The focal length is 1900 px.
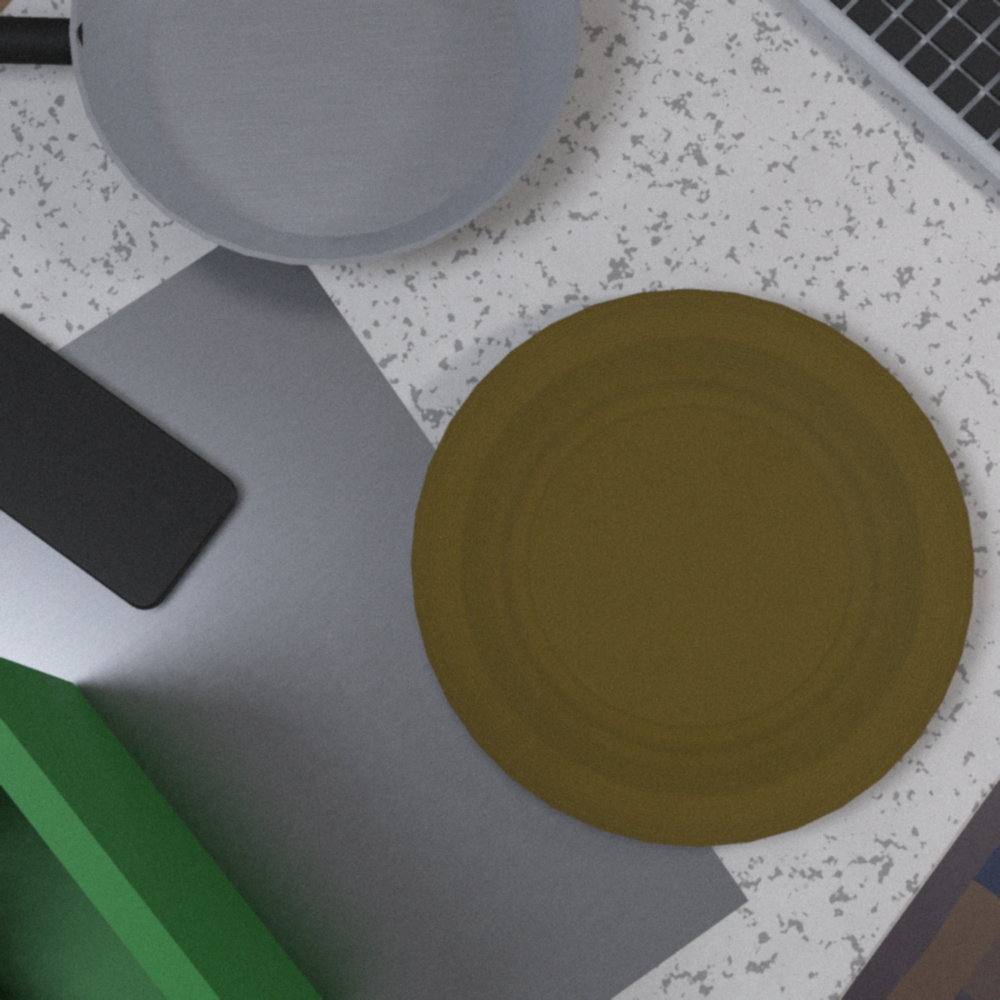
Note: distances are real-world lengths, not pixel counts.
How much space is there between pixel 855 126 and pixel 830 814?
332mm

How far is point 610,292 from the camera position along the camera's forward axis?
3.000 feet

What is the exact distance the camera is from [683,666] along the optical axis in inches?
34.60

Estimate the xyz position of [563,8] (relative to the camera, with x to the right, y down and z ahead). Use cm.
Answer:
(3.0, -23.3, 90.0)

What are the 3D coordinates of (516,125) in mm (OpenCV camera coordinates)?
(8, -180, 915)

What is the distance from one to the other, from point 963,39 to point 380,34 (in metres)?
0.283

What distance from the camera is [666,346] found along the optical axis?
89.7cm

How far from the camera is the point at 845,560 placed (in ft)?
2.911

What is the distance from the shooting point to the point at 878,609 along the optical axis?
879mm

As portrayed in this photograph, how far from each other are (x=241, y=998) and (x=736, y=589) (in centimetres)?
31.9

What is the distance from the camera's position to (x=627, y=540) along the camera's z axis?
0.889 meters

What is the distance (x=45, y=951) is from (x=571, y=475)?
12.73 inches

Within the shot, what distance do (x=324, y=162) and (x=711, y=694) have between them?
315mm

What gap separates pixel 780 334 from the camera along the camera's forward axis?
894mm

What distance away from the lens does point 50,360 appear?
0.899m

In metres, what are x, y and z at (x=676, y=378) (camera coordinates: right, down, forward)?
(0.083, -0.057, 0.898)

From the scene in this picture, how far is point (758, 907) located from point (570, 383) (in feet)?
0.840

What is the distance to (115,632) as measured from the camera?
88.5cm
